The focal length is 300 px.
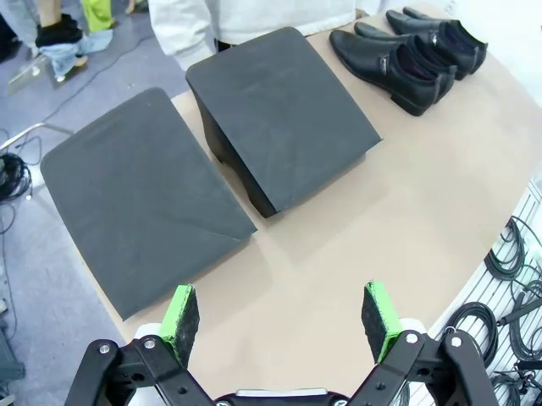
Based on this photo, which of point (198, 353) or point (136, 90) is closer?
point (198, 353)

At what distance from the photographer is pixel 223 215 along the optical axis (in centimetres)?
38.3

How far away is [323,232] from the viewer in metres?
0.461

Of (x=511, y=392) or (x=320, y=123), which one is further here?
(x=511, y=392)

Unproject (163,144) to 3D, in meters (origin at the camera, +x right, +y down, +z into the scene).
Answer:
(-0.149, -0.095, 0.376)

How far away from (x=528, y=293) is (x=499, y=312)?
130 mm

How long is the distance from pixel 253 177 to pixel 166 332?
1.054 ft

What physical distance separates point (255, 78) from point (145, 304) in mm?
353

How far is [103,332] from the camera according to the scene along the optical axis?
1073 mm

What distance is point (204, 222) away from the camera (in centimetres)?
37.6

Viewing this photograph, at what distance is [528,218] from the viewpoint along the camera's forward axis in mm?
661

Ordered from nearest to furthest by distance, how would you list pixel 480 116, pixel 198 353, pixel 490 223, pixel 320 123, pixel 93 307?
1. pixel 198 353
2. pixel 320 123
3. pixel 490 223
4. pixel 480 116
5. pixel 93 307

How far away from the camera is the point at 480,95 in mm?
626

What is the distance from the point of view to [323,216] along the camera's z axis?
47.0 cm

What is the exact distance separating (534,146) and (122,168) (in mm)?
940

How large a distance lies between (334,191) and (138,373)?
17.07 inches

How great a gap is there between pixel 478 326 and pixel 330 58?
2.273 feet

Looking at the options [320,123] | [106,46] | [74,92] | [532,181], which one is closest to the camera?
[320,123]

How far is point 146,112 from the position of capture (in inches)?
14.77

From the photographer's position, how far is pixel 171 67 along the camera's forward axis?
5.125 ft

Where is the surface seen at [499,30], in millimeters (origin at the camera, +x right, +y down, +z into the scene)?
(752, -625, 682)

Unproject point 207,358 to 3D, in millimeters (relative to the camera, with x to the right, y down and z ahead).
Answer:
(-96, 197, 385)

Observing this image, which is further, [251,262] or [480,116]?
[480,116]
